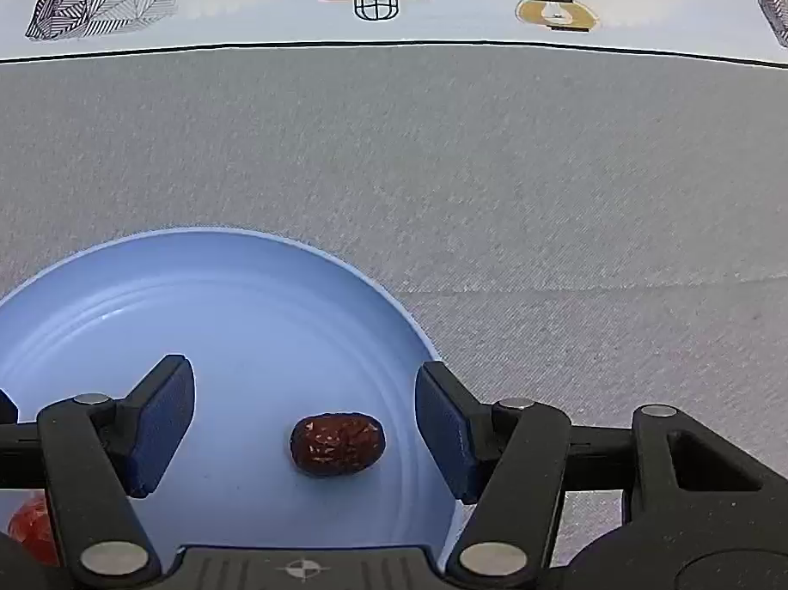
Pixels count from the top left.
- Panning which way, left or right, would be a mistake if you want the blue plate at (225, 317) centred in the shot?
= right
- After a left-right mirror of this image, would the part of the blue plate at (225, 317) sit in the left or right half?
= right
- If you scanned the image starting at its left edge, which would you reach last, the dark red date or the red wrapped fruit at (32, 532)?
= the dark red date
